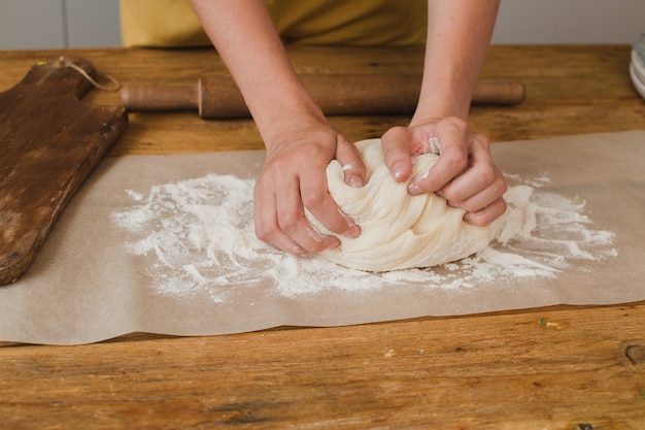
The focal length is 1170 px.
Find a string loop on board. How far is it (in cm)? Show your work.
Position in the image: (85, 74)
Endpoints: (58, 60), (119, 89)
Apparent span = √((119 - 58)² + (89 - 60)²) = 68 px
Real span ≈ 7.6 cm
Depth = focal length · real span / apparent span = 1170 · 7.6 / 68 = 130.8 cm
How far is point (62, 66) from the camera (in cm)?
131.7
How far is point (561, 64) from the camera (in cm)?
147.3
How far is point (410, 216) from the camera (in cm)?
103.6
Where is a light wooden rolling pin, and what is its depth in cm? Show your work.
Position in the image: (319, 89)
Endpoints: (122, 95), (523, 92)
Apparent span = √((523 - 122)² + (95 - 92)²) = 401 px
Real span ≈ 43.9 cm
Depth = focal length · real span / apparent span = 1170 · 43.9 / 401 = 128.1 cm
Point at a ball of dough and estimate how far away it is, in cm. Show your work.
Position in the image: (397, 220)
Endpoints: (329, 189), (477, 251)
Apparent span = √((477 - 329)² + (251 - 189)²) = 160 px
Real span ≈ 14.3 cm
Depth = focal length · real span / apparent span = 1170 · 14.3 / 160 = 104.6 cm
